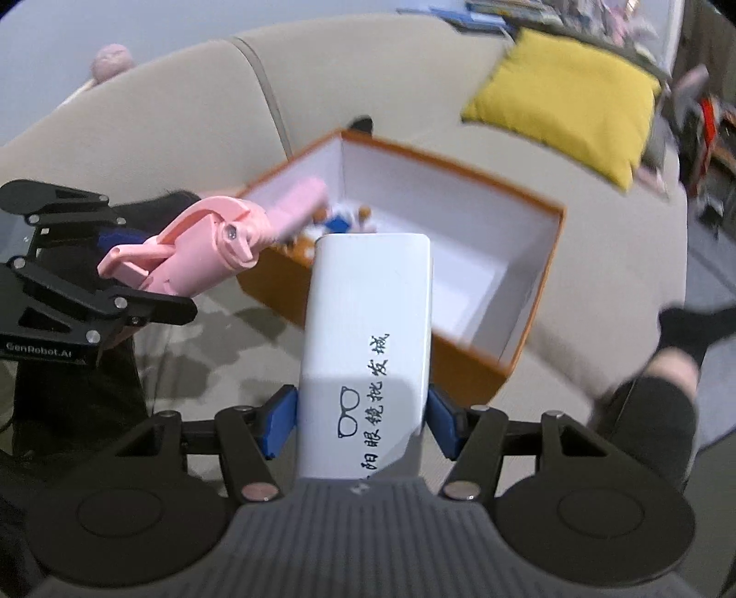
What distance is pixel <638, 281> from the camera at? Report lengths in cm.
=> 40.3 cm
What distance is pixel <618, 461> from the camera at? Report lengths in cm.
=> 5.7 cm
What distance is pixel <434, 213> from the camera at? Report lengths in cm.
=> 41.7 cm
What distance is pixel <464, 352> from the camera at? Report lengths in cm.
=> 22.5 cm
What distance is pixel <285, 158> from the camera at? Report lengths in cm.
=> 51.1 cm
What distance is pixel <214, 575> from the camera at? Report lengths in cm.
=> 3.5 cm
